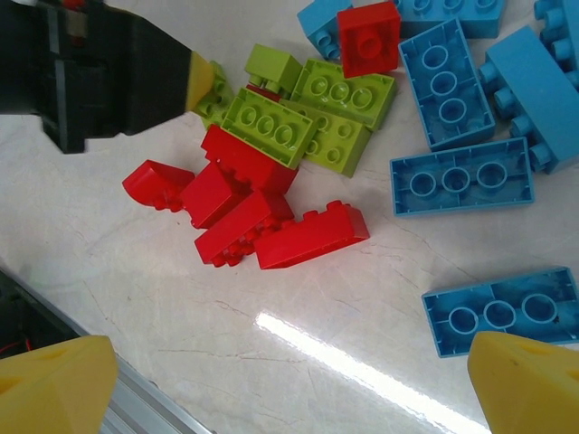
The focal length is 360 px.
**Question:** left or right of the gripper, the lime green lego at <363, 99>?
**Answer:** right

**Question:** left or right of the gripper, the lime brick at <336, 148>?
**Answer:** right

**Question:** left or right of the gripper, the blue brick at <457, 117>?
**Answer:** right

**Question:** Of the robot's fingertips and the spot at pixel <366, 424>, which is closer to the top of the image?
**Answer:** the robot's fingertips

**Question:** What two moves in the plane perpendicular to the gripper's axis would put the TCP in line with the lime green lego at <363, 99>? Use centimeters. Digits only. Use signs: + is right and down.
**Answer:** [4.6, -4.2]

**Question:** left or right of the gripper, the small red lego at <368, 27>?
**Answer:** right

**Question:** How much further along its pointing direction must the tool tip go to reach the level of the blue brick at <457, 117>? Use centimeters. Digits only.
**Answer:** 12.8

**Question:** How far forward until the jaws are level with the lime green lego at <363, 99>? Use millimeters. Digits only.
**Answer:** 163

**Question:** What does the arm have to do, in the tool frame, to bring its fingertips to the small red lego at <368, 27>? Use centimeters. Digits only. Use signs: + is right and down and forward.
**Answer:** [4.3, -8.1, 15.0]

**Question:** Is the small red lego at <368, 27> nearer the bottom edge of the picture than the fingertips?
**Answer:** no

